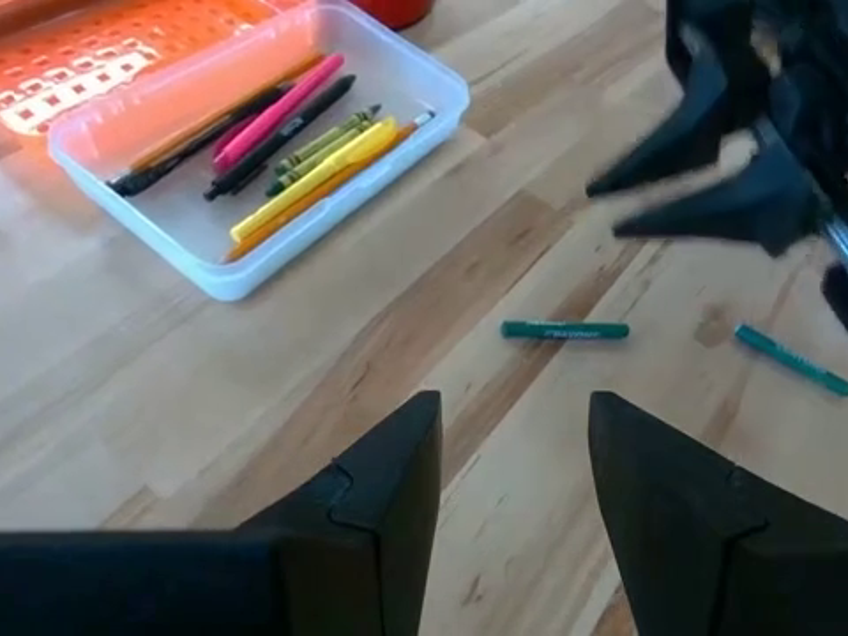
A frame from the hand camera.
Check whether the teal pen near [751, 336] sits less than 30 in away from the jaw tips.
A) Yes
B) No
A

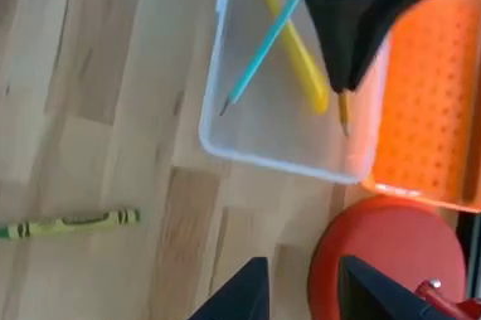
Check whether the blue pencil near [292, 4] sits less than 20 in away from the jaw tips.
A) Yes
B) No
A

